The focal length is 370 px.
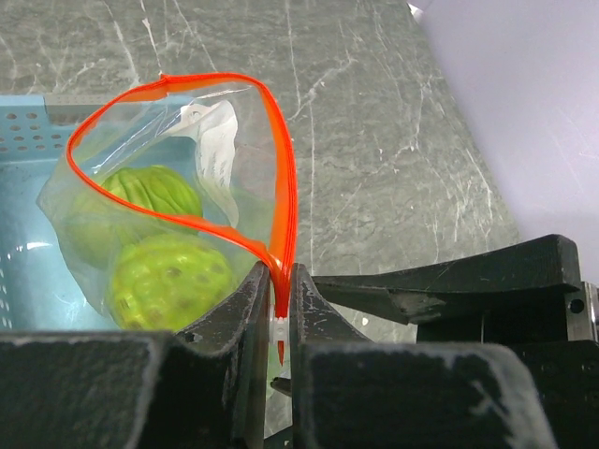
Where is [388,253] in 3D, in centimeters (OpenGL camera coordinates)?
(13.2, -3.8, -53.7)

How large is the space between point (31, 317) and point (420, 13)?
963 mm

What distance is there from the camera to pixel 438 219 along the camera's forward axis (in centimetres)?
61.4

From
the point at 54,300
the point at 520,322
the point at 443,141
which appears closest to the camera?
the point at 520,322

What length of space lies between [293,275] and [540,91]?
76.4cm

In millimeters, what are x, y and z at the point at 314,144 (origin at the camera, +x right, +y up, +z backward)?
(24, 123, -549)

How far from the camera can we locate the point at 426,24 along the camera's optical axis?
0.867 metres

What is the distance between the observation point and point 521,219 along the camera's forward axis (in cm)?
72.2

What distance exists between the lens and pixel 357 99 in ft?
2.068

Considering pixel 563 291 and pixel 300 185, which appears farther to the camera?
pixel 300 185

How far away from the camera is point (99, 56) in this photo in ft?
1.451

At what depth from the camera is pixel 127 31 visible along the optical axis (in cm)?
47.3

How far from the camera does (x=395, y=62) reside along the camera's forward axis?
28.50 inches

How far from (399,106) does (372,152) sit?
147 mm

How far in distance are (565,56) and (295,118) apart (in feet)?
1.646

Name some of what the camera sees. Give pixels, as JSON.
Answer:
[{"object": "zip-top bag", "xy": [188, 131]}]

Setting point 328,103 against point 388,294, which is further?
point 328,103

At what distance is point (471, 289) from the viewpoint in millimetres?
157
